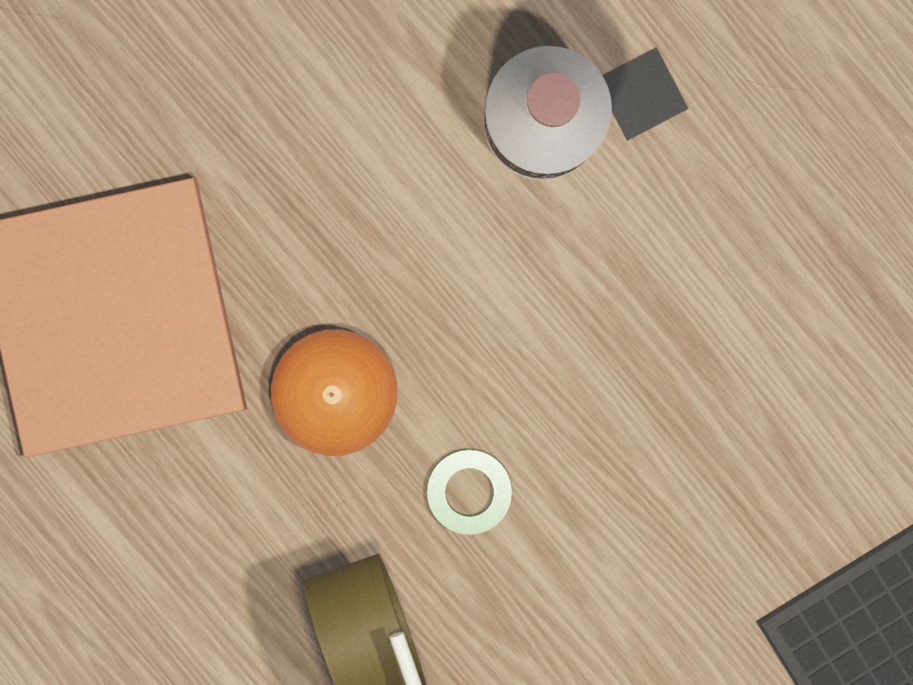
Query: How far off is point (388, 452) from whoever took this picture?
1) 1.1 metres
2) 2.2 metres
Result: 2
Query: Find the distance between the box at (114, 319) and the camera.
1) 4.7 metres
2) 2.2 metres
Result: 2
Query: Checking: how far is point (767, 436) from my camera right now?
1) 17.6 metres
2) 8.8 metres
3) 2.2 metres
4) 4.4 metres
Result: 3
Query: What depth would a depth sensor at the camera report for the tile at (643, 94)?
1) 3.8 metres
2) 2.2 metres
Result: 2
Query: What is the true 3D distance from the box at (114, 319) to the tile at (643, 94)?
1) 0.6 metres
2) 0.4 metres
3) 0.1 metres
4) 0.2 metres
Result: 2
Query: Looking at this photo, what's the depth of point (836, 587)?
1) 1.2 metres
2) 2.2 metres
3) 6.8 metres
4) 3.8 metres
Result: 2
